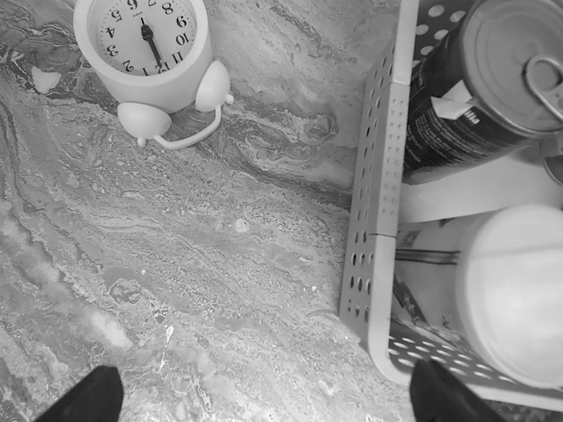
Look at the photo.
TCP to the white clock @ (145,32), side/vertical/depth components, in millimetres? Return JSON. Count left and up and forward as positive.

{"left_mm": 81, "up_mm": 88, "forward_mm": 172}

